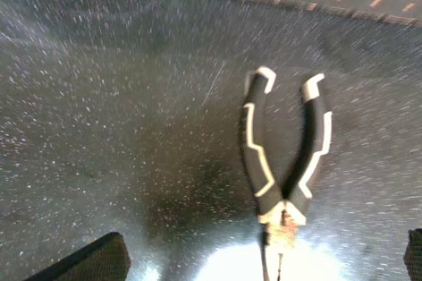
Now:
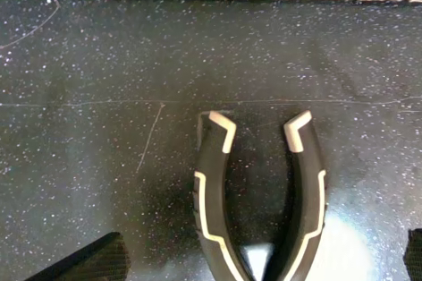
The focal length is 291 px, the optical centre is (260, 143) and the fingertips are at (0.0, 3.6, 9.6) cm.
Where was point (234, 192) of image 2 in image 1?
[266, 127]
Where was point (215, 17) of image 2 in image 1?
[263, 13]
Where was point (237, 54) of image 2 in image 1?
[275, 37]
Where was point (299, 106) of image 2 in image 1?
[314, 75]
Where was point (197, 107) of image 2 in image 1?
[246, 68]
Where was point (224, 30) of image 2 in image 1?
[269, 22]
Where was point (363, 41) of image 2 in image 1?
[356, 39]
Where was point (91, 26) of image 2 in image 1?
[184, 9]
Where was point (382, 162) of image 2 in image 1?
[366, 119]
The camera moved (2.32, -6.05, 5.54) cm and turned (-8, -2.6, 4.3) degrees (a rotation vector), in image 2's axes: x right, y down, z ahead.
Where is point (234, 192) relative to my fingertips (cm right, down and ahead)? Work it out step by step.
Match in image 1: (266, 127)
Lens distortion: small
Corrected for the turn = (266, 127) rotated by (8, 2.6, -4.3) degrees = (277, 85)
Shift in y = 85 - 192 = -107 px
Pixels from centre = 85 - 143 = -58 px
Depth = (focal length * move down - pixels from centre * move ahead) / shift = (291 * (-6.05) - (-58) * 5.54) / (-107) = (-1760.55 - (-321.32)) / (-107) = -1439.23 / (-107) = 13.5 cm
Right of the camera = (x - centre x) * depth / focal length = (234 - 260) * 13.5 / 291 = -1.2 cm
Down from the camera = (y - centre y) * depth / focal length = (192 - 143) * 13.5 / 291 = 2.3 cm
From the fingertips = (right, down, depth) - fingertips = (-1.2, 2.3, 13.5) - (0.0, 3.6, 9.6) = (-1.2, -1.3, 3.9) cm
Would closing now pinch that exact spot? no
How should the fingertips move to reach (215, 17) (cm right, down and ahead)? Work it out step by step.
Match in image 1: (263, 13)
Lens distortion: small
Corrected for the turn = (263, 13) rotated by (8, 2.6, -4.3) degrees = (265, -40)
Shift in y = -40 - 17 = -57 px
Pixels from centre = -40 - 143 = -183 px
Depth = (focal length * move down - pixels from centre * move ahead) / shift = (291 * (-6.05) - (-183) * 5.54) / (-57) = (-1760.55 - (-1013.82)) / (-57) = -746.73 / (-57) = 13.1 cm
Right of the camera = (x - centre x) * depth / focal length = (215 - 260) * 13.1 / 291 = -2.0 cm
Down from the camera = (y - centre y) * depth / focal length = (17 - 143) * 13.1 / 291 = -5.7 cm
From the fingertips = (right, down, depth) - fingertips = (-2.0, -5.7, 13.1) - (0.0, 3.6, 9.6) = (-2.0, -9.3, 3.5) cm
Would closing now pinch that exact spot? no
